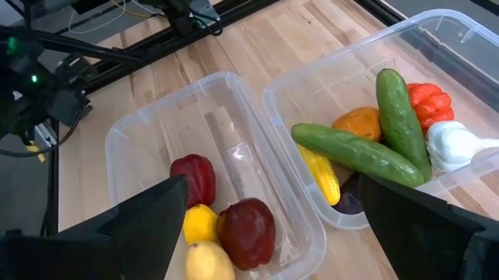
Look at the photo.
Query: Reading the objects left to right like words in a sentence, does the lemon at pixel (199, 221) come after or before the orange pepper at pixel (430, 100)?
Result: before
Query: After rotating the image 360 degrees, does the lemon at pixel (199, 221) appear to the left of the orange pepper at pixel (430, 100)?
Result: yes
